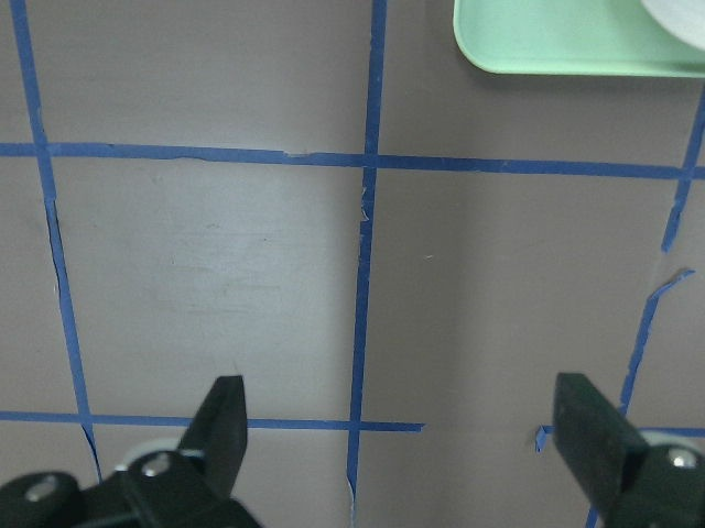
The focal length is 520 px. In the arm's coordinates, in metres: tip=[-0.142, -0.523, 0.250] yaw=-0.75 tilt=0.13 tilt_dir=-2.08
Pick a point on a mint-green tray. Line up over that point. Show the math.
Mint-green tray: pixel (562, 37)
Spot straight below the gripper: (373, 206)
Offset right in the image ~ 0.130 m
Offset up in the image ~ 0.116 m
Image right, in the arm's axes = (cos(yaw), sin(yaw)) = (cos(-0.75), sin(-0.75)) = (0.732, -0.682)
Image up, in the arm's axes = (-sin(yaw), cos(yaw)) = (0.682, 0.732)
Move = offset right * image right + offset up * image up = 0.130 * (0.732, -0.682) + 0.116 * (0.682, 0.732) = (0.174, -0.004) m
Target = tip + move = (-0.142, -0.523) + (0.174, -0.004) = (0.032, -0.527) m
Length of the move = sqrt(0.174**2 + (-0.004)**2) = 0.174 m
Lined up before the move (within 0.02 m)? 0.174 >= 0.02, so no
